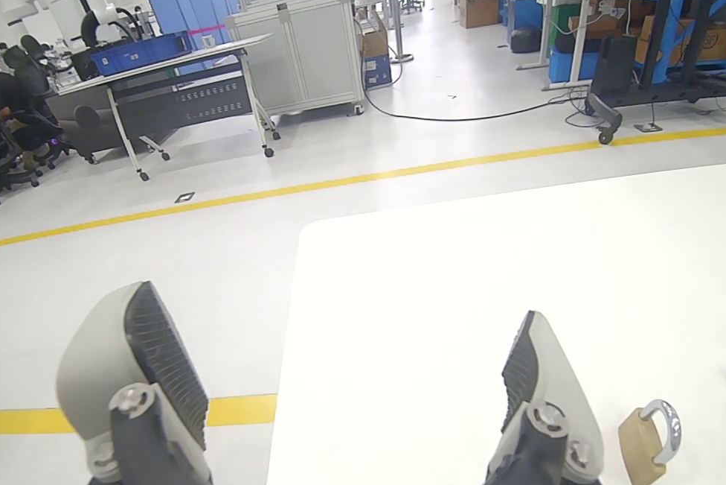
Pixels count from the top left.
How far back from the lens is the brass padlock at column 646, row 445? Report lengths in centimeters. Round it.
24 cm
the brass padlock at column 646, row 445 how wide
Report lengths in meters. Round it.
0.04 m
